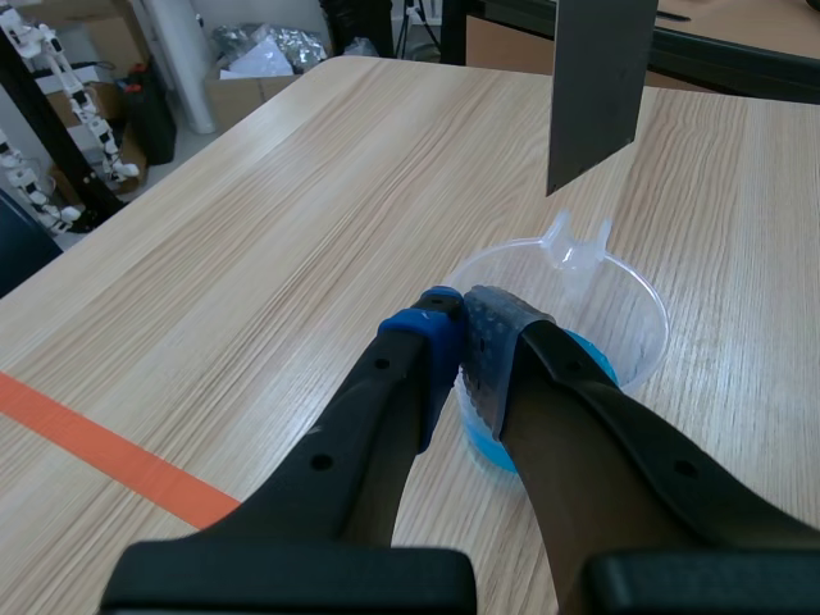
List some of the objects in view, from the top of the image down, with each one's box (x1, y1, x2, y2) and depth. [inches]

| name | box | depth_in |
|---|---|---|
| silver plastic bag | [211, 23, 327, 74] | 81.6 |
| cardboard box | [204, 65, 300, 132] | 80.3 |
| cardboard box | [46, 83, 126, 127] | 73.5 |
| cardboard box | [49, 126, 147, 205] | 73.3 |
| clear plastic cup | [445, 211, 669, 472] | 9.4 |

